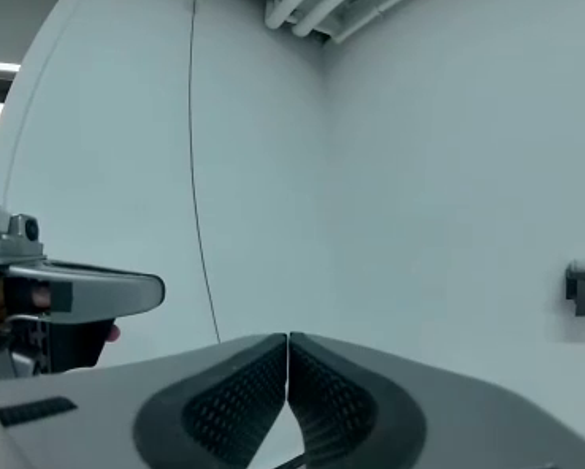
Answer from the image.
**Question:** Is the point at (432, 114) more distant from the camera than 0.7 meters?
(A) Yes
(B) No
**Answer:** (A)

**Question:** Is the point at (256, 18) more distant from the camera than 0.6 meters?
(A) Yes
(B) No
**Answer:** (A)

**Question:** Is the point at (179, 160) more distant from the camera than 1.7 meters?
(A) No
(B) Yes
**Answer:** (A)

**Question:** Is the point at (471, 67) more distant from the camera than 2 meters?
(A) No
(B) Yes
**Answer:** (A)

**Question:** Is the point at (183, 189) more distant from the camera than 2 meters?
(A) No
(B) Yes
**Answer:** (A)

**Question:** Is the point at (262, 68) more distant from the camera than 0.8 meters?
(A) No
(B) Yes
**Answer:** (B)

